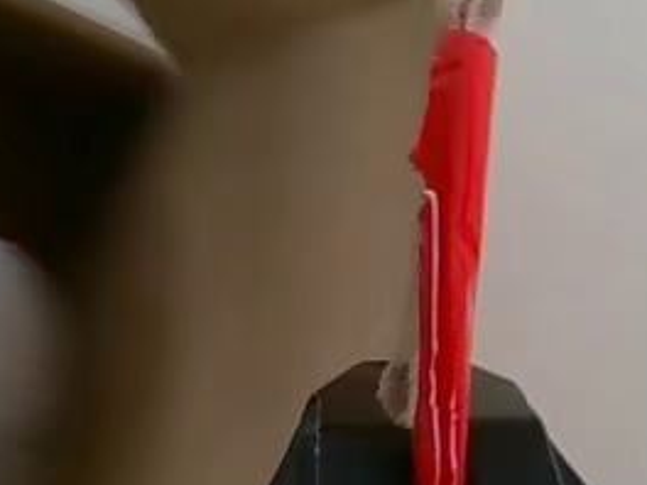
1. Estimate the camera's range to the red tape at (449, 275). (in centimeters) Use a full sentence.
The camera is separated from the red tape at (449, 275) by 6.7 centimeters.
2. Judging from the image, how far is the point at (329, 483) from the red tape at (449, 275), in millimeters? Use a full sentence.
The actual distance between the point at (329, 483) and the red tape at (449, 275) is close to 17 millimeters.
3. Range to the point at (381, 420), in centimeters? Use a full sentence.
From the viewpoint of this photo, the point at (381, 420) is 7.0 centimeters away.
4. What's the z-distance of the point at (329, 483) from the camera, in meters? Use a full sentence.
The point at (329, 483) appears at a camera distance of 0.065 meters.
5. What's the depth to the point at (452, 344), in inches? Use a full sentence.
The camera sees the point at (452, 344) at a depth of 2.6 inches.
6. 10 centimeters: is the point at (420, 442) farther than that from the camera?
No.
